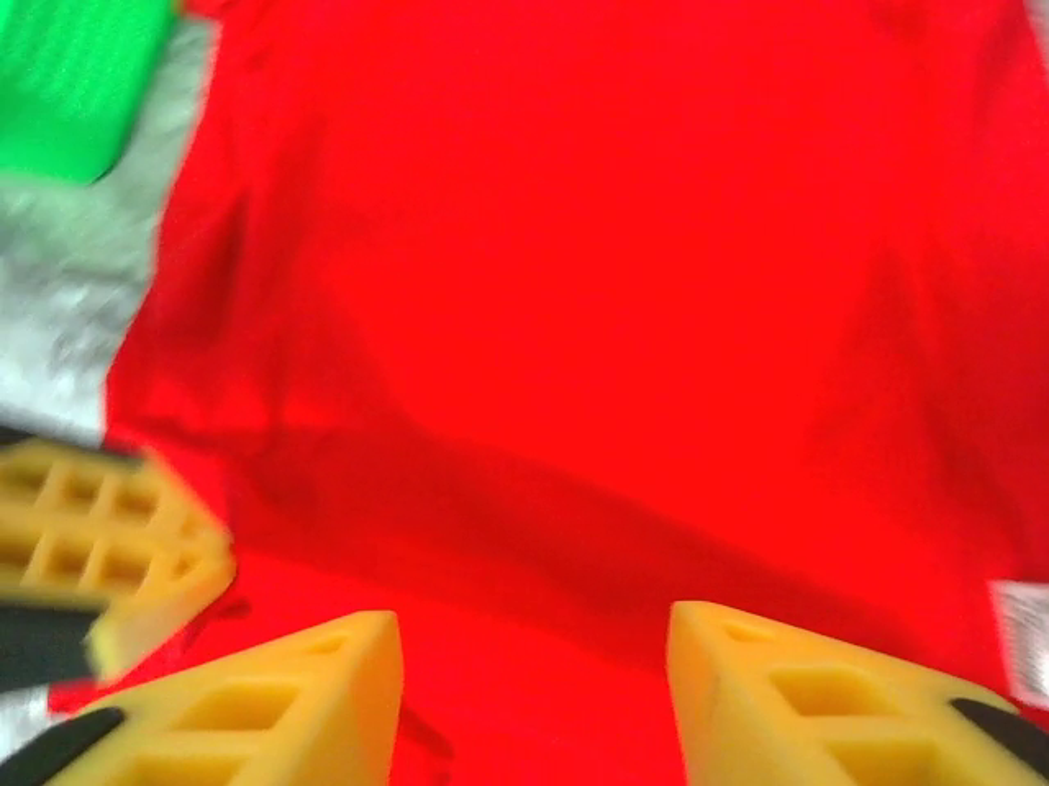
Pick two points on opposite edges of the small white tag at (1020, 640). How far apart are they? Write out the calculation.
Actual size ≈ 3.0 cm
Edge pixels: (1020, 583), (1020, 700)
Size in pixels = 700 - 583 = 117 px
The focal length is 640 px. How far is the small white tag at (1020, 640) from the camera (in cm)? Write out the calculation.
Depth = focal length * actual size / size in pixels = 640 * 3.0 / 117 = 16.4 cm
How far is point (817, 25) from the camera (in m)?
0.242
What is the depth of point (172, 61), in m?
0.444
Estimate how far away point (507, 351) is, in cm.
26.5
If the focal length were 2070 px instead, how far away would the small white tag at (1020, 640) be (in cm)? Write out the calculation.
Depth = focal length * actual size / size in pixels = 2070 * 3.0 / 117 = 53.1 cm
